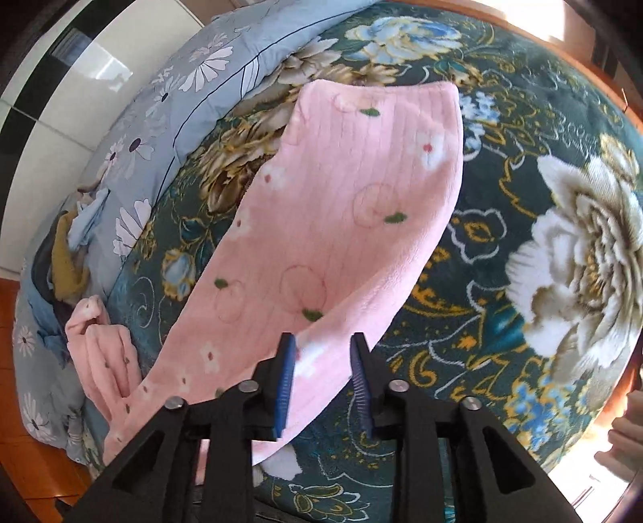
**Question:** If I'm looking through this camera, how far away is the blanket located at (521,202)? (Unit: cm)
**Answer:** approx. 14.4 cm

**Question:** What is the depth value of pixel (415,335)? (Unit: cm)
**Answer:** approx. 16.1 cm

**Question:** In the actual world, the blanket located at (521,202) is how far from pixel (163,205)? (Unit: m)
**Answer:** approx. 0.446 m

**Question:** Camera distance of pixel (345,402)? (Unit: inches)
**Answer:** approx. 6.7 in

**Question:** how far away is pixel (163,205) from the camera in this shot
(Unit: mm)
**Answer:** approx. 316 mm

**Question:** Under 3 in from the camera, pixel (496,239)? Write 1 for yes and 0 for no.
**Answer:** 0

